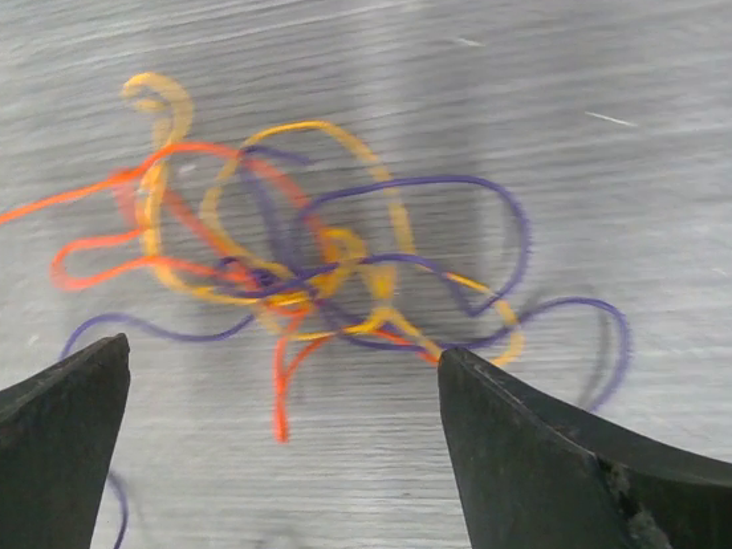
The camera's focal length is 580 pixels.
**Question:** How far apart, point to point, are the point at x=723, y=169 and the point at x=175, y=284 (centimeters)? Just the number.
**Answer:** 17.2

**Question:** Can you tell how far the point at x=223, y=464 is from the camera (centimeters)? Just the number.
**Answer:** 20.5

**Question:** I want to know how far the point at x=279, y=198 is from the camera. Answer in centimeters. Just the number.
**Answer:** 18.8

**Question:** Which one is more in the foreground, the point at x=535, y=487 or the point at x=723, y=169?
**Answer:** point at x=535, y=487

**Question:** For this image, determine the depth of the point at x=614, y=33. Answer in centimeters. Just the number.
**Answer:** 17.2

